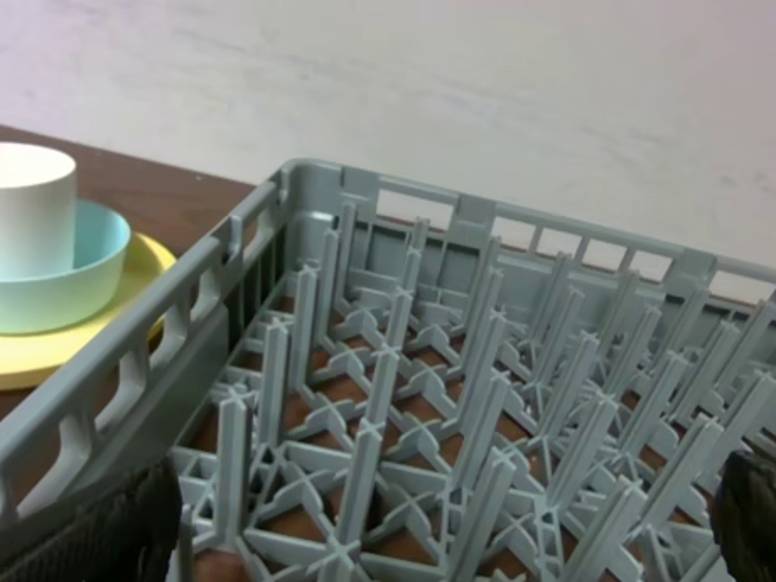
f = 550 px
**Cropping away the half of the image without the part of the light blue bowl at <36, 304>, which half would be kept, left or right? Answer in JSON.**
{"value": "left"}

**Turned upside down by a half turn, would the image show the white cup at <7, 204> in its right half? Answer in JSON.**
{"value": "yes"}

